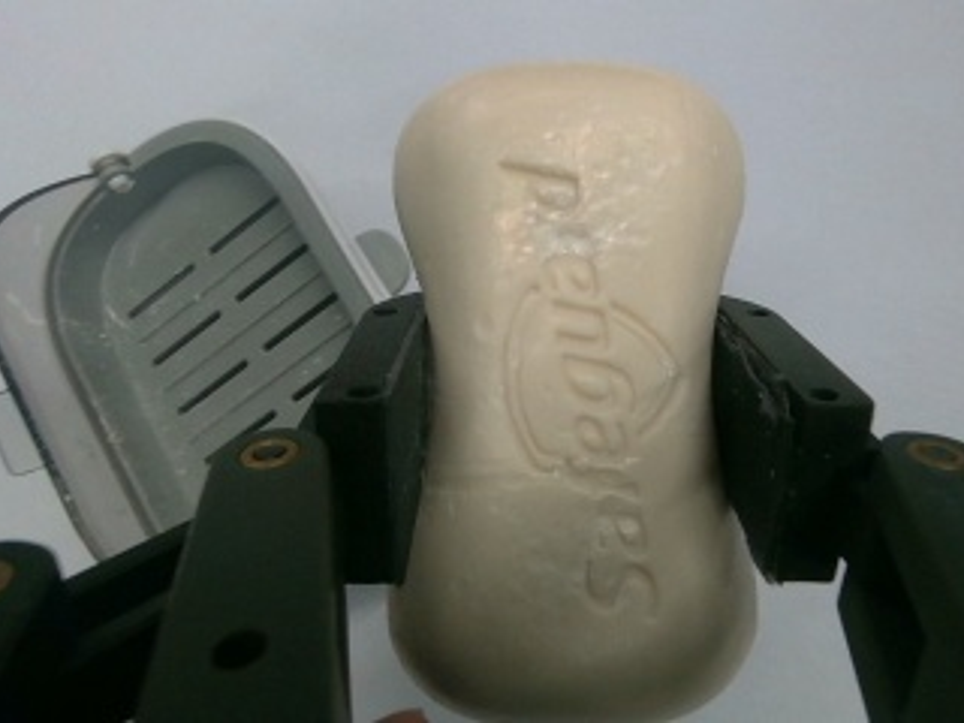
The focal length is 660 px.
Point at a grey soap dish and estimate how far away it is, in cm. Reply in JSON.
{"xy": [176, 287], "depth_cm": 18.4}
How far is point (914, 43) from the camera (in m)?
0.241
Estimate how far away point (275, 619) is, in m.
0.053
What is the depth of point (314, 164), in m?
0.222
